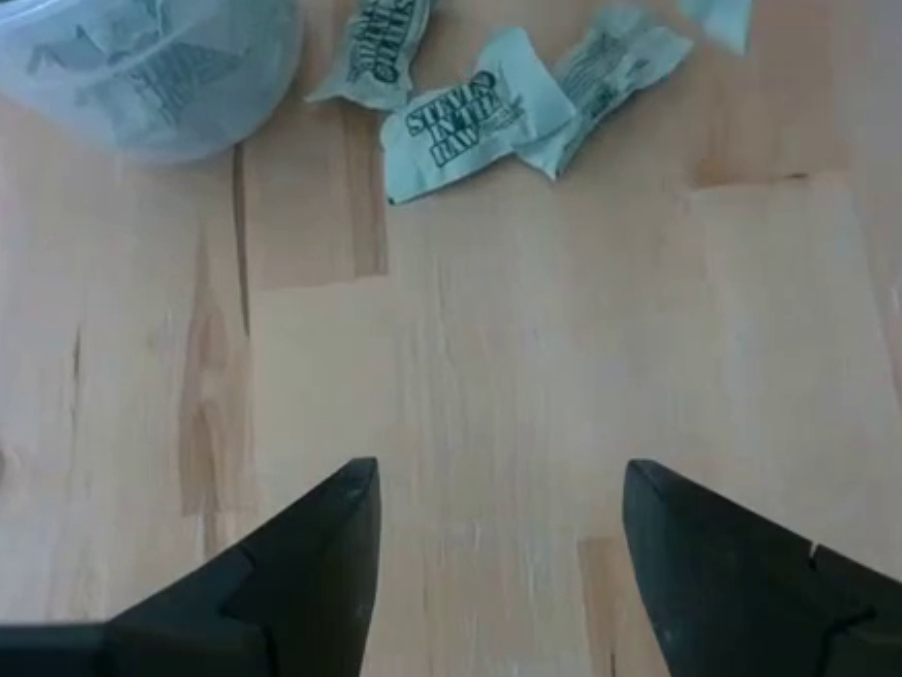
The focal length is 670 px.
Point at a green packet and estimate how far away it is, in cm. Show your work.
Position in the image: (463, 126)
Edge pixels: (384, 172), (546, 69)
Size in pixels = sqrt((546 - 384)^2 + (172 - 69)^2) = 192 px
Physical size ≈ 5.4 cm
Depth = focal length * physical size / size in pixels = 670 * 5.4 / 192 = 18.8 cm
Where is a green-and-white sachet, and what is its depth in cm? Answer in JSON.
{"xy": [366, 79], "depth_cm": 19.9}
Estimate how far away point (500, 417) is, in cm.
18.5
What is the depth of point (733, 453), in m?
0.18
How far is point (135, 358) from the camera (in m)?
0.20
